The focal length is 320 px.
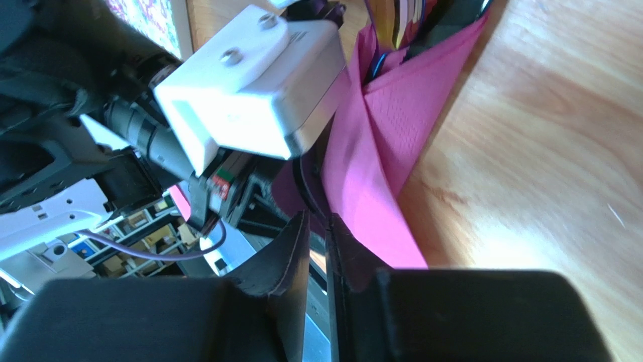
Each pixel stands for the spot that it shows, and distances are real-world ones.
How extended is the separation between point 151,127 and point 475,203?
0.157 meters

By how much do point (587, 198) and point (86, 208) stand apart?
478mm

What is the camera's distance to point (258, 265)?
86 mm

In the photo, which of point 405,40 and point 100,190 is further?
point 100,190

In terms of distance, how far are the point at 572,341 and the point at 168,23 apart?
352mm

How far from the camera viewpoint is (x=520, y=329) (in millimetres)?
30

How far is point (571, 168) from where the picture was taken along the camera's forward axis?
0.102 m

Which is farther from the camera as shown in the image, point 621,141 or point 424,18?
point 424,18

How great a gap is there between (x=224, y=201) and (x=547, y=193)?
131 mm

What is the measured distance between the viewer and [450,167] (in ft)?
0.457

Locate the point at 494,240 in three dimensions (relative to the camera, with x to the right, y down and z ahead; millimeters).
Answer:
(78, 26, 141)

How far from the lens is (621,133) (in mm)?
88

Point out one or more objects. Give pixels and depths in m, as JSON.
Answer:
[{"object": "utensils", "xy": [394, 17], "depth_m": 0.122}]

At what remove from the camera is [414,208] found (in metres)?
0.172

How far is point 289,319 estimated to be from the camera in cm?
6.6

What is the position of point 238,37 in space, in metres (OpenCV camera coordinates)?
(-0.025, -0.045, 0.102)

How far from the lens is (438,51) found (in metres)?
0.111

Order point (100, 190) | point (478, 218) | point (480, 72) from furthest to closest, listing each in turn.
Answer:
1. point (100, 190)
2. point (478, 218)
3. point (480, 72)
